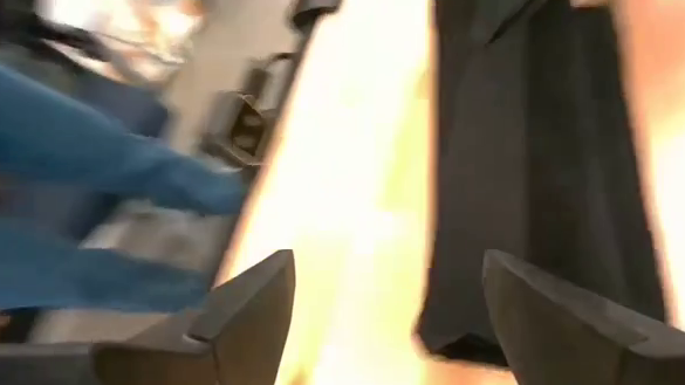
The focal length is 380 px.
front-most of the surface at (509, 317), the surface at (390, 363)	surface at (509, 317)
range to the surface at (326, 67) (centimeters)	32
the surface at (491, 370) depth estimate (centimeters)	18
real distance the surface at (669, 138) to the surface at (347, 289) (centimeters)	19
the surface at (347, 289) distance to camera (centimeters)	23
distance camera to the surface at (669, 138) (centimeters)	19
